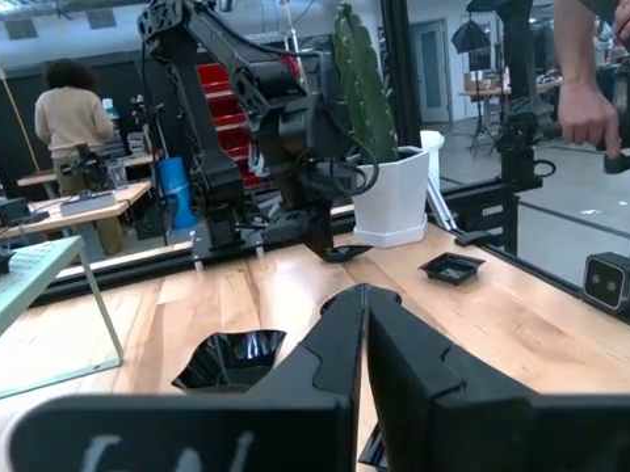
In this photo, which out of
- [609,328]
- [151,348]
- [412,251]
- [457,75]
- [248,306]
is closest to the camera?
[609,328]

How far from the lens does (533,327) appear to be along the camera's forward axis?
0.418 m

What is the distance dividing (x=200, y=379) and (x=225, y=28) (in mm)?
468

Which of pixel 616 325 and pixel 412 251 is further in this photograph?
pixel 412 251

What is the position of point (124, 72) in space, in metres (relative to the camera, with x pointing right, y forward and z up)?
(-1.589, 3.573, 1.361)

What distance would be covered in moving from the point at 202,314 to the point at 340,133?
29.8 centimetres

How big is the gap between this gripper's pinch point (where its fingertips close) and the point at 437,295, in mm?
429

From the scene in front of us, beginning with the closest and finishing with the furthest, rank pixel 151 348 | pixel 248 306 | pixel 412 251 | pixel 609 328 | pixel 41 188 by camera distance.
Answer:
pixel 609 328 < pixel 151 348 < pixel 248 306 < pixel 412 251 < pixel 41 188

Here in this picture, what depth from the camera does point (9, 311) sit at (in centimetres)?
28.7

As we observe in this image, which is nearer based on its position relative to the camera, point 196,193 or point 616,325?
point 616,325

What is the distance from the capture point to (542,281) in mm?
500

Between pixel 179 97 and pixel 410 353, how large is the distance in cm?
71.4

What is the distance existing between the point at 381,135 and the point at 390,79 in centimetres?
13.7

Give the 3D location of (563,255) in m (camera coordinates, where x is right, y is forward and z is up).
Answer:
(1.470, 2.456, -0.112)

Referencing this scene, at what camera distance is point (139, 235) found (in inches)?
74.28

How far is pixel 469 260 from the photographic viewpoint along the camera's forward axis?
56.6cm

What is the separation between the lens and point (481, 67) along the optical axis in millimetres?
3959

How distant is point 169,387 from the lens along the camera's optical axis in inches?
16.78

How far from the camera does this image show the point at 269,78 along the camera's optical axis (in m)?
0.532

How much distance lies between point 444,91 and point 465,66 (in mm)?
290

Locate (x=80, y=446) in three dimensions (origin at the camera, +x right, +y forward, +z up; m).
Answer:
(-0.019, 0.034, -0.017)

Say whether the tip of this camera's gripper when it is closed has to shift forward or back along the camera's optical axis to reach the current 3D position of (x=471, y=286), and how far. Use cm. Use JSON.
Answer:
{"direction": "forward", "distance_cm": 41.0}

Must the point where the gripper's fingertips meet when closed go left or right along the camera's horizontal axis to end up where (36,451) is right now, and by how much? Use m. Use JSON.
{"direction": "left", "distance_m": 0.036}

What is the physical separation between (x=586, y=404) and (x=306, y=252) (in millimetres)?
691

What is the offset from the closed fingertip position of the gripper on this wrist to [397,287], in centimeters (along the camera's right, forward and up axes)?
(9.4, 44.0, -4.7)

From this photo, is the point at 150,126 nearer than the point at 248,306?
No

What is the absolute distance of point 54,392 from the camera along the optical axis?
452 millimetres
